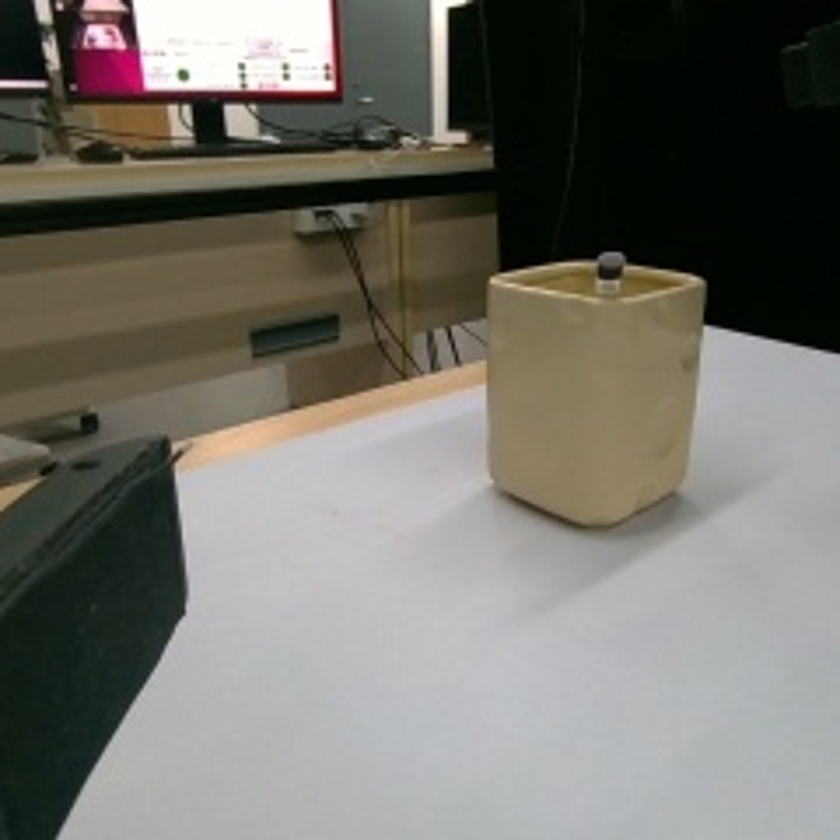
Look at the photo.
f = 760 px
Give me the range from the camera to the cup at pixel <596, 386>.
12.7 in
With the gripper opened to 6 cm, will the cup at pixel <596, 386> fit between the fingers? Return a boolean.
False
